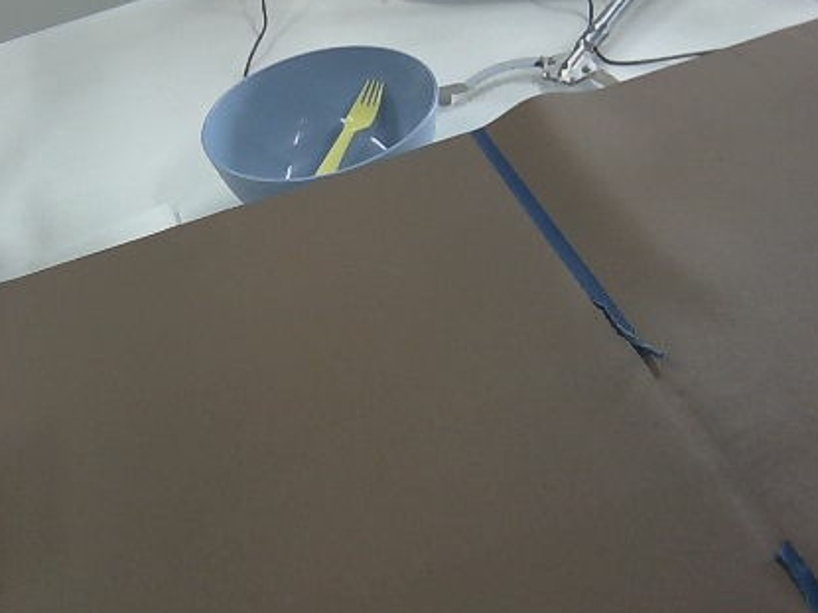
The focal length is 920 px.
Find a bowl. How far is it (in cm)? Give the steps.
Location: (272, 127)
Opposite edges: (205, 152), (432, 77)
Size in the image = √((432 − 205)² + (152 − 77)²) = 239 px
True size ≈ 19.4 cm
Distance = focal length × true size / size in the image = 920 × 19.4 / 239 = 74.7 cm
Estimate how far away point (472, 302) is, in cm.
53.1
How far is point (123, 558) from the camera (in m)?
0.456
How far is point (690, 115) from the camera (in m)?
0.612
